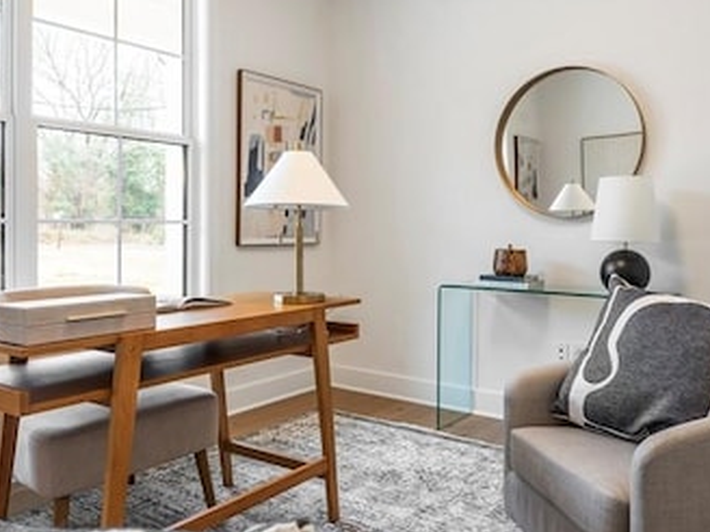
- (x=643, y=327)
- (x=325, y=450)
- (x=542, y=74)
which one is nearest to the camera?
(x=643, y=327)

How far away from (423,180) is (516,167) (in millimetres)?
603

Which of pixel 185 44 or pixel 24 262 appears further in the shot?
pixel 185 44

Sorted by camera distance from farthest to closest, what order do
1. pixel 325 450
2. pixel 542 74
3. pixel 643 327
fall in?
pixel 542 74 → pixel 325 450 → pixel 643 327

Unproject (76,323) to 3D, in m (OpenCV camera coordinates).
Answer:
(-0.66, 0.13, 1.59)

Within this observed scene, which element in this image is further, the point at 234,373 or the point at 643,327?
the point at 234,373

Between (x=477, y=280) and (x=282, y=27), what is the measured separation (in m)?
1.94

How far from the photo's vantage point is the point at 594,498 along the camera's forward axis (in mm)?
1520

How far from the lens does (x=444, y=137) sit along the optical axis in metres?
3.70

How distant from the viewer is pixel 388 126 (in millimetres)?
3933

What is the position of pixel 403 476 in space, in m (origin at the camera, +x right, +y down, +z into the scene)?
(0.21, 0.86, 2.65)

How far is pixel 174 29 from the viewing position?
11.2 ft

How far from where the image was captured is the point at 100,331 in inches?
63.5

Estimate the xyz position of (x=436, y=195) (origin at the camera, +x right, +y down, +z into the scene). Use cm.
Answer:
(49, -42, 375)

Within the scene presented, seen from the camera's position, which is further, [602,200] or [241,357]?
[602,200]

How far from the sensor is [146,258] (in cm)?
334

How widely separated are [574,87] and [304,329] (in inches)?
76.9

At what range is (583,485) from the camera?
156 cm

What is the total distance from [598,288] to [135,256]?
2.34 m

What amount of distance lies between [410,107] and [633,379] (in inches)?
97.0

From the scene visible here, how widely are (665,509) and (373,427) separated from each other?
6.67 feet

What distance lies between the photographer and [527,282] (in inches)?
128

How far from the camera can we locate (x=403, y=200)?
3.90 meters
